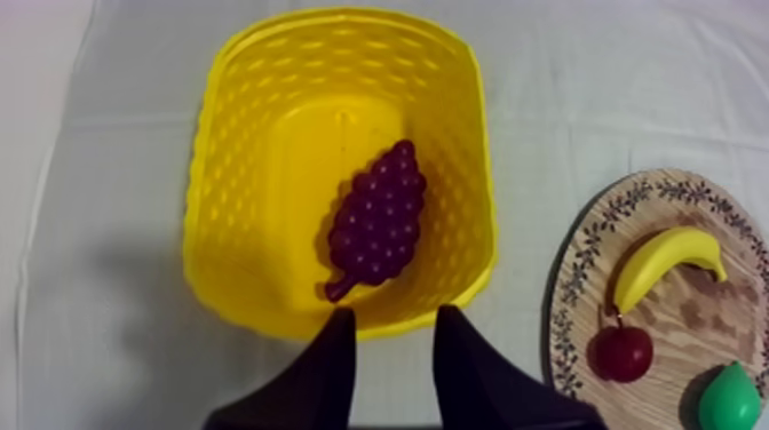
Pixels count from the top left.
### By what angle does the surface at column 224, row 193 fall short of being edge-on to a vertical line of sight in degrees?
9 degrees

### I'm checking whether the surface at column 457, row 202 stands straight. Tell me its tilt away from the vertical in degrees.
12 degrees

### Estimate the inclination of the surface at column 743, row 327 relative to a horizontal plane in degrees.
6 degrees

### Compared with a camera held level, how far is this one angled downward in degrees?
75 degrees

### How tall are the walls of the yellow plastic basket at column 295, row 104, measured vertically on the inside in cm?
11.0 centimetres

